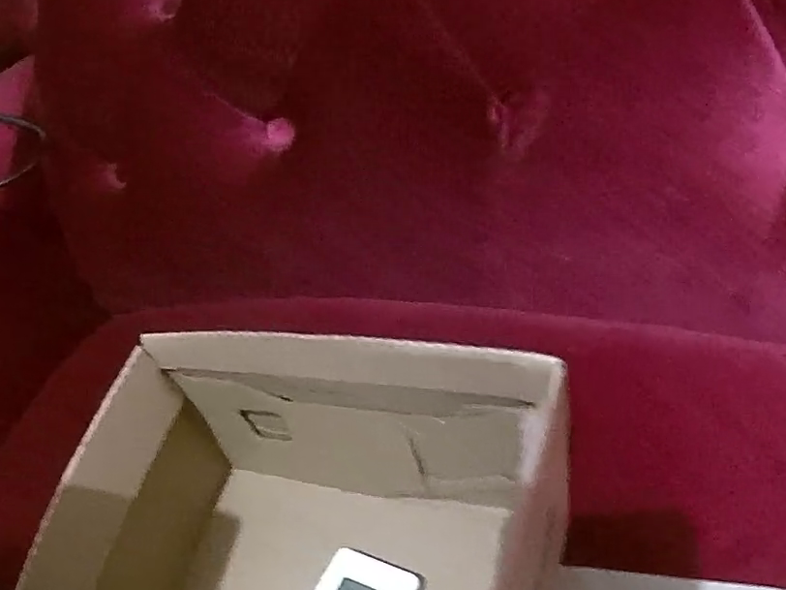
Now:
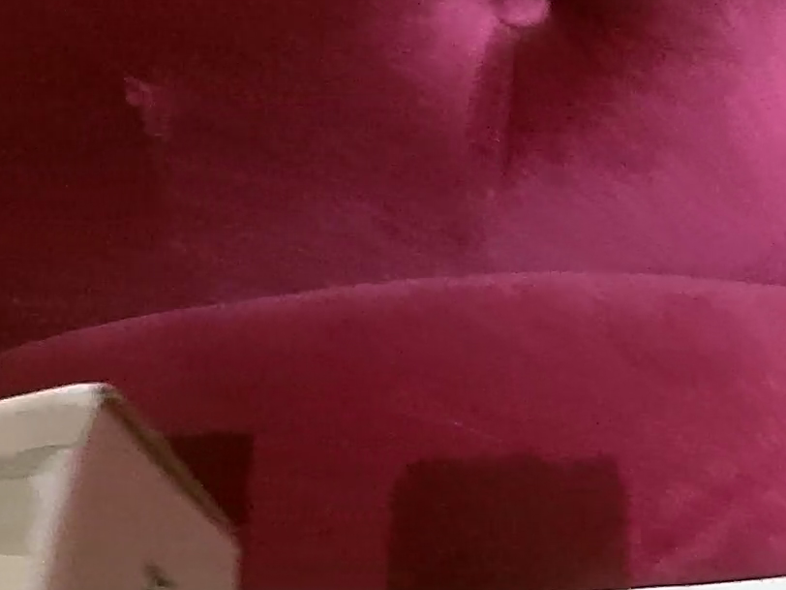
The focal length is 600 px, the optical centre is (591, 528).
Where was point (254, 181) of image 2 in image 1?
[584, 217]
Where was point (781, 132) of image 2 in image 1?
out of view
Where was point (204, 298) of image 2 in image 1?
[504, 303]
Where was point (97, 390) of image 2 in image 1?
[561, 364]
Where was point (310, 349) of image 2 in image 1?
[618, 369]
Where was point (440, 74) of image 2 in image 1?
[759, 172]
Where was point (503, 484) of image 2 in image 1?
[781, 507]
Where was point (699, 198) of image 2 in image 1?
out of view
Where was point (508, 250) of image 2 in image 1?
[779, 323]
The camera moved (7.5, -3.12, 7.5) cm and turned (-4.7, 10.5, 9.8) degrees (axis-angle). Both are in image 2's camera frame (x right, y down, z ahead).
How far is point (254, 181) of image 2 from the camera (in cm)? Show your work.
Match in image 1: (584, 217)
Lens distortion: too large to triangulate
Depth ≈ 23.1 cm
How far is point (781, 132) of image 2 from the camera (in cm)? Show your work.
Match in image 1: out of view, so can't triangulate
Depth ≈ 24.9 cm
